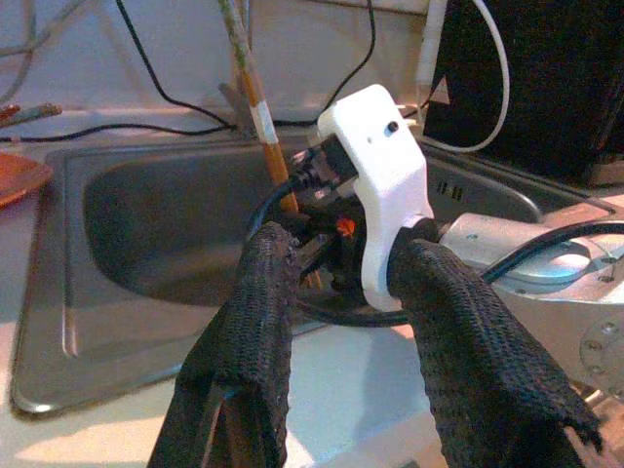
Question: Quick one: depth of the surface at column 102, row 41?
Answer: It's roughly 46.5 centimetres from the lens.

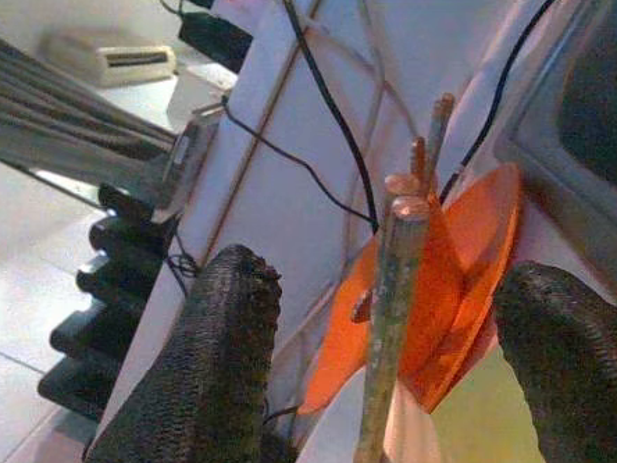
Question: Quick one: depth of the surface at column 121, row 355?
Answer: It's roughly 71.8 centimetres from the lens.

